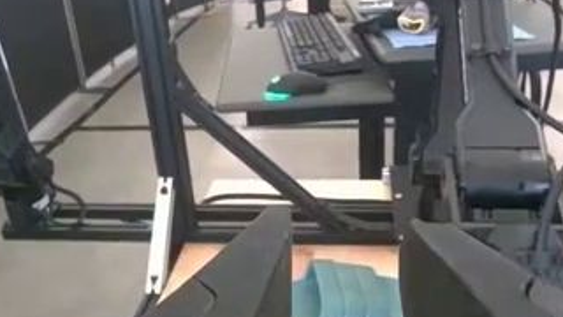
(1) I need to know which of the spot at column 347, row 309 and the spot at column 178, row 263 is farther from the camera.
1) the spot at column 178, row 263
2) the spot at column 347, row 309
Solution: 1)
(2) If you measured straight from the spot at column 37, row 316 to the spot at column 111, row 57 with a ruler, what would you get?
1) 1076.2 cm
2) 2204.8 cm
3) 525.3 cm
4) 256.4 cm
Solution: 4)
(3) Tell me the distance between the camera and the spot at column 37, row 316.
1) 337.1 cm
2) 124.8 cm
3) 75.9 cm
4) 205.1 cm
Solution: 4)
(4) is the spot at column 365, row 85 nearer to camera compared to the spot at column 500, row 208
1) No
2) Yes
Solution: 1)
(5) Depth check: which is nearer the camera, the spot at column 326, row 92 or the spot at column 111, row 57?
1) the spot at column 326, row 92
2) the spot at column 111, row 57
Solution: 1)
